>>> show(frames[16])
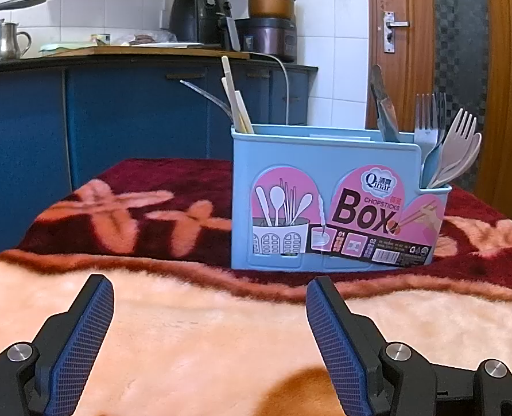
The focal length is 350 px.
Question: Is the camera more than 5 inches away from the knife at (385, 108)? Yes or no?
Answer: Yes

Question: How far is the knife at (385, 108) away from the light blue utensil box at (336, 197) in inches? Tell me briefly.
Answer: Looks like 3.0 inches.

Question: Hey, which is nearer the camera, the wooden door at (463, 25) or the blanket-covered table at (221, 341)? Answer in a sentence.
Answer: It's the blanket-covered table.

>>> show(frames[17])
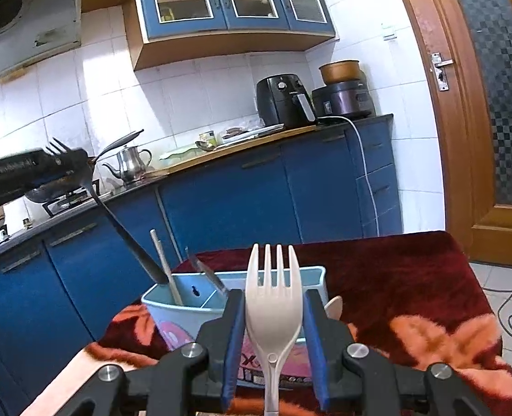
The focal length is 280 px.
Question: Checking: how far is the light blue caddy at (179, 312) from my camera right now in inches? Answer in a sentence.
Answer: I'd say 9.7 inches.

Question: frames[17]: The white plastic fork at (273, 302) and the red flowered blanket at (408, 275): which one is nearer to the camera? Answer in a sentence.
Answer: The closer one is the white plastic fork.

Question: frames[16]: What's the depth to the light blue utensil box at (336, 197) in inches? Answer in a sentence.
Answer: The depth is 10.2 inches.

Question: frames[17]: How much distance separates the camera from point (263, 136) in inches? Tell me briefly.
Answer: Roughly 40.4 inches.

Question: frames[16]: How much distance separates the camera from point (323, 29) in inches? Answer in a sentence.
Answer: It's about 59.2 inches away.

